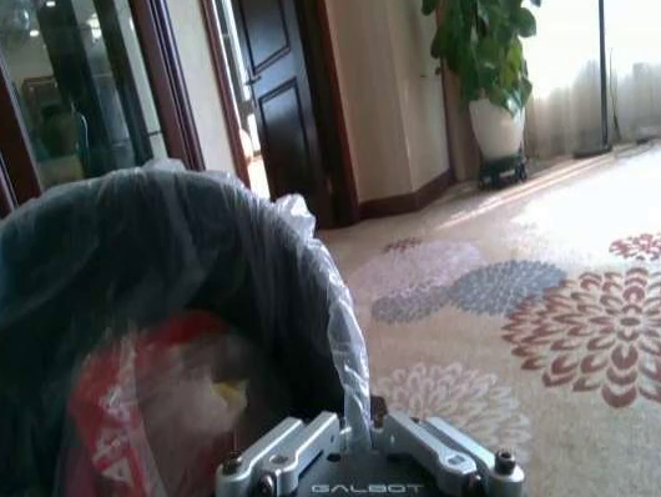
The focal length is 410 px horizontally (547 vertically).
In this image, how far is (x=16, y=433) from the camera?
21.7 centimetres

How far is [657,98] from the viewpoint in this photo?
2455 millimetres

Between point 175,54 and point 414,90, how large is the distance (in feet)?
5.661

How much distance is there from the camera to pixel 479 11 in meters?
2.197

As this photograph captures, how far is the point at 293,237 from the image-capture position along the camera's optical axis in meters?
0.214

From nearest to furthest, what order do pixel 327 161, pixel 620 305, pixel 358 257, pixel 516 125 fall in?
pixel 620 305, pixel 358 257, pixel 516 125, pixel 327 161

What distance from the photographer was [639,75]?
250.3cm

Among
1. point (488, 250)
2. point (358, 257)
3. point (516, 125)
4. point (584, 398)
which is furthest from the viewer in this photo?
point (516, 125)

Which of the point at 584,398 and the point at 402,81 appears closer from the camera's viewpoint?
the point at 584,398

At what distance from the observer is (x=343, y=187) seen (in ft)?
8.986

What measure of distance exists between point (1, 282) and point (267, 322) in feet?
0.449

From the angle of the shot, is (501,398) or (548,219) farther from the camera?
(548,219)

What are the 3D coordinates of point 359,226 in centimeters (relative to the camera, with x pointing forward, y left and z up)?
(266.3, -18.9, 10.3)

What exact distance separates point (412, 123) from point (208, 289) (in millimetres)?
2506

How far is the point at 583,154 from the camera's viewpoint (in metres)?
2.539

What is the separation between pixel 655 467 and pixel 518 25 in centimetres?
207.6

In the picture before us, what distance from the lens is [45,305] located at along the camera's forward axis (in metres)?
0.222

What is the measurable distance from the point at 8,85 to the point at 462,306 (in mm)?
1285

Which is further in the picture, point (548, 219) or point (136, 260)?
point (548, 219)

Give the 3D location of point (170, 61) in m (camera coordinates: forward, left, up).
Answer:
(1.252, 0.486, 0.422)

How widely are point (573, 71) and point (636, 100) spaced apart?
0.395m

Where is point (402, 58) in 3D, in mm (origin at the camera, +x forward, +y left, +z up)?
(2528, -438, 870)

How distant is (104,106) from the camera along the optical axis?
131.6cm
